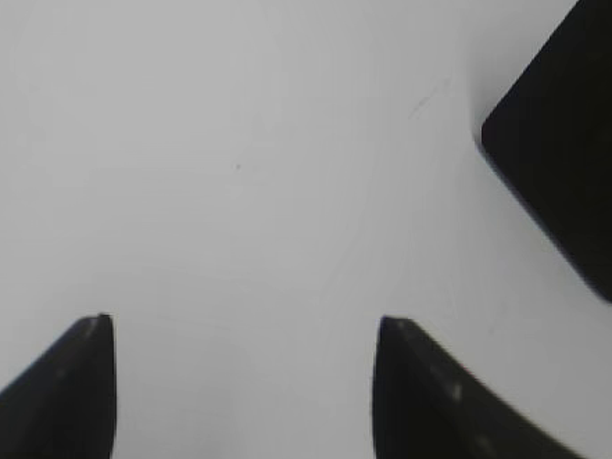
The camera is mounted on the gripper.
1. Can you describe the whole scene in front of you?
I see a mostly bare, pale grey surface with a few tiny specks on it. A black object with a rounded corner comes in from the right, and the dark, blurry tips of my gripper show at the bottom.
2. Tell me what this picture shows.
It shows a mostly empty light grey surface with part of a black object on the right and my two dark gripper fingers along the bottom.
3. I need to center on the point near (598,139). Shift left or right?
To line up with the point near (598,139), the gripper must shift right.
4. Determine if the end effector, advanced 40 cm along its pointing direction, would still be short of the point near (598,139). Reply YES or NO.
NO
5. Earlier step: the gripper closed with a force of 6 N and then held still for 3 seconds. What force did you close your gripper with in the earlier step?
I closed my gripper with a force of 6 N.
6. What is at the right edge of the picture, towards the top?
It is a plain black object with straight edges and a rounded corner, only partly in view.
